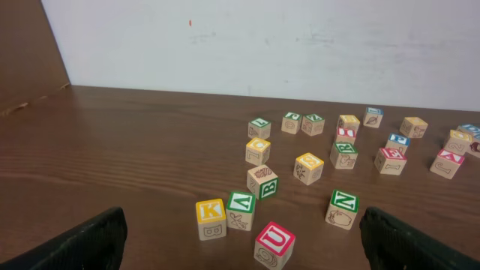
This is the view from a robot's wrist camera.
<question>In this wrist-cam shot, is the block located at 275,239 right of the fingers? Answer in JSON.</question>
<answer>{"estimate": true}</answer>
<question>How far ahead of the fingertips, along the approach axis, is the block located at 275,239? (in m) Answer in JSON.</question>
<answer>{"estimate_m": 0.099}</answer>
